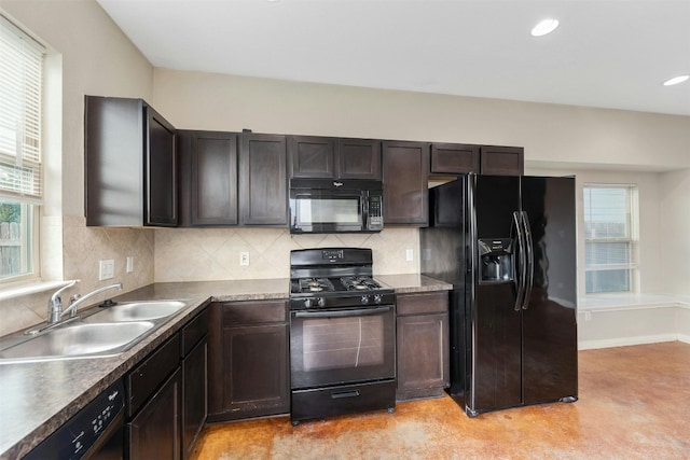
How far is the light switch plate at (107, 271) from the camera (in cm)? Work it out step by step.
Edge pixels: (106, 259), (106, 279)
Real size: about 13.3 cm
Apparent size = 279 - 259 = 20 px
Focal length: about 300 px
Distance = focal length * real size / apparent size = 300 * 13.3 / 20 = 199.5 cm
